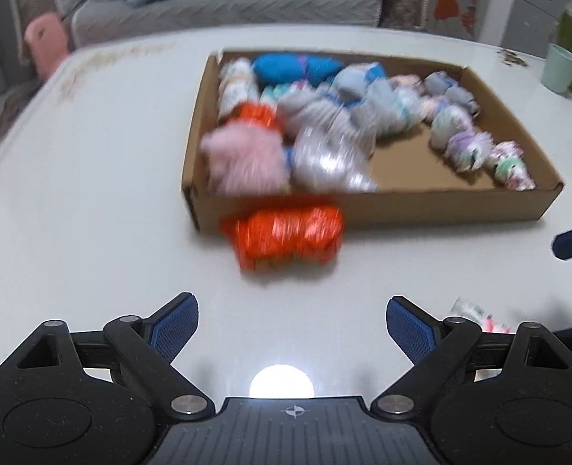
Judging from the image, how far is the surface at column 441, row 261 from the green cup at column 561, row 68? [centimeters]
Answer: about 52.4 cm
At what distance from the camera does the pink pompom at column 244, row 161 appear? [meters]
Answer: about 0.231 m
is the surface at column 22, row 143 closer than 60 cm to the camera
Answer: yes
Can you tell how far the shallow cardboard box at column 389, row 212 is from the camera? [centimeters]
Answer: about 24.2 cm
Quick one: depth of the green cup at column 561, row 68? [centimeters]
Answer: about 44.4 cm
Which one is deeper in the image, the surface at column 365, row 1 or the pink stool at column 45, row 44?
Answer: the surface at column 365, row 1
